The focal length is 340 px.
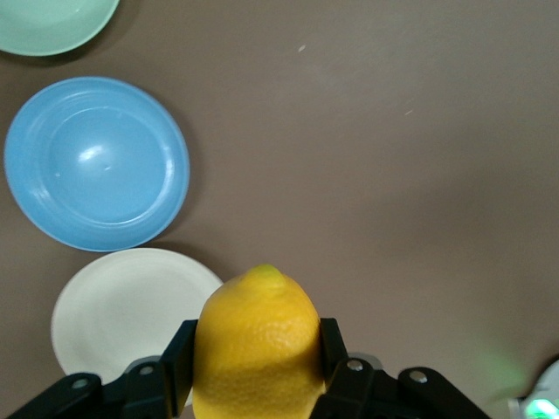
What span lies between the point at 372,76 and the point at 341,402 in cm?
41.0

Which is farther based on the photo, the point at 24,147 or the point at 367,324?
the point at 367,324

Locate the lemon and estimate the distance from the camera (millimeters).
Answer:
(257, 344), 135 millimeters

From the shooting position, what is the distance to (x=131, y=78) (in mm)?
393

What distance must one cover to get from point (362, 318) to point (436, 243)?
0.149 m

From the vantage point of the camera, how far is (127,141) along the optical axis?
0.390 meters

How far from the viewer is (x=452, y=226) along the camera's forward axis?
0.472 m

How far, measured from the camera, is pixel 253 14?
0.394 metres

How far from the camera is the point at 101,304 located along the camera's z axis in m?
0.412

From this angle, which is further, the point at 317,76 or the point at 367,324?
the point at 367,324

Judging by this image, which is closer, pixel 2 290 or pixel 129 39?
pixel 129 39

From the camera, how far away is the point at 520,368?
531 mm

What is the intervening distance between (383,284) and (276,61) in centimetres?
32.9

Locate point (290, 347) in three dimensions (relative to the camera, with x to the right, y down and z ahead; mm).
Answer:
(4, 55, 136)

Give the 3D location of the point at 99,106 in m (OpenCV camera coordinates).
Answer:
(-0.205, -0.117, 0.376)

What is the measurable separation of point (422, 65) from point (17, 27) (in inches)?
18.29

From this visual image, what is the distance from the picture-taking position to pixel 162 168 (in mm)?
399

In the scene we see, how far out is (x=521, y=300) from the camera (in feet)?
1.660
